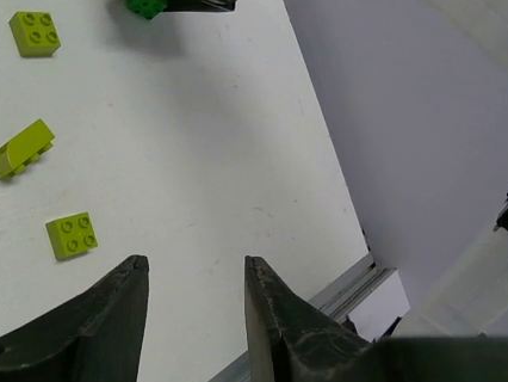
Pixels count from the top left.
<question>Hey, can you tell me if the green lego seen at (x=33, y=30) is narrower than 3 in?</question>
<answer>Yes</answer>
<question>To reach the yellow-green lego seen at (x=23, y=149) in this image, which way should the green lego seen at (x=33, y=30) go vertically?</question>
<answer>down</answer>
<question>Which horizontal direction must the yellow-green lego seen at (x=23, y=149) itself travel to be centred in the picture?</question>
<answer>right</answer>
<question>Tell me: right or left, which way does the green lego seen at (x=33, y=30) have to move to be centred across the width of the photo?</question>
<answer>right</answer>
